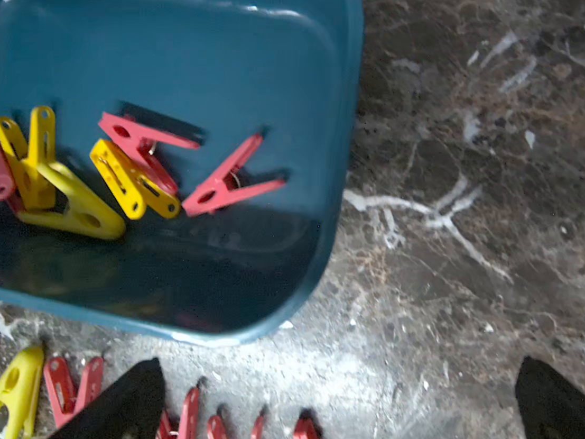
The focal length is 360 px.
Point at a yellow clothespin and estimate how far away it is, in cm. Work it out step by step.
Location: (136, 192)
Opposite edges: (90, 153), (163, 217)
Size in the image = √((163 - 90)² + (217 - 153)²) = 97 px
True size ≈ 5.3 cm
Distance from the camera = focal length · true size / size in the image = 360 · 5.3 / 97 = 19.7 cm
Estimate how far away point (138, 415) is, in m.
0.08
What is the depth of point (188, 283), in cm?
17.9
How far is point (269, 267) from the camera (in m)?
0.19
